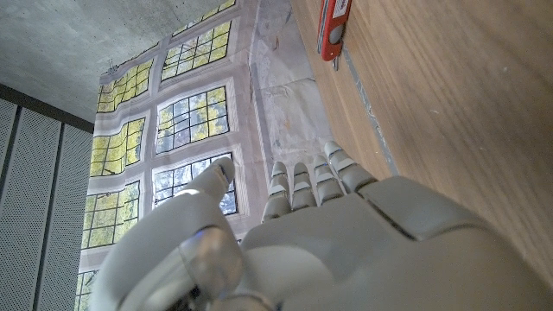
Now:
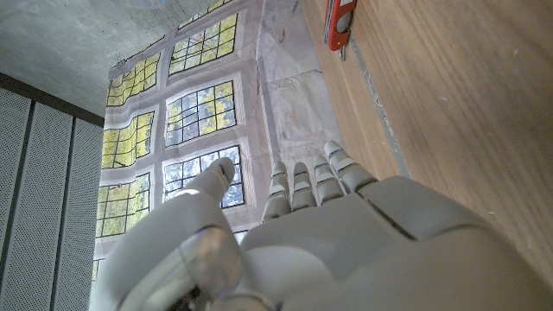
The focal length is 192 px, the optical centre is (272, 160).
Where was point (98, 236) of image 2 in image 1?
[84, 247]
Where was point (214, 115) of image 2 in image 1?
[206, 121]
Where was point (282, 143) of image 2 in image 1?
[276, 151]
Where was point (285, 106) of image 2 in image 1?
[279, 114]
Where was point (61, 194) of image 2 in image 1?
[46, 203]
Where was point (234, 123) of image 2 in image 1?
[227, 130]
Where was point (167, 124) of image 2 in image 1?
[158, 131]
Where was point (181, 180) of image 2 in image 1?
[172, 188]
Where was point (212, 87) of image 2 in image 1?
[205, 93]
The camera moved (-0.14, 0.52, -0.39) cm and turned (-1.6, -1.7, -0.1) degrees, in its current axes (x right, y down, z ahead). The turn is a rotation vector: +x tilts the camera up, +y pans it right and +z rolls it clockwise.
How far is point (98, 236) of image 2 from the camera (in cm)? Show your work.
Match in image 1: (84, 247)
Lens distortion: small, but non-square pixels can throw off triangulation
Estimated depth ~ 64.6 cm
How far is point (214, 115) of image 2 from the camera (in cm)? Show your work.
Match in image 1: (206, 121)
Lens distortion: small
Corrected for the turn = (206, 121) rotated by (1.6, 1.7, 0.1) degrees = (212, 116)
Parallax in x = 212 - 214 = -2 px, too small to triangulate
Estimated depth ~ 63.6 cm
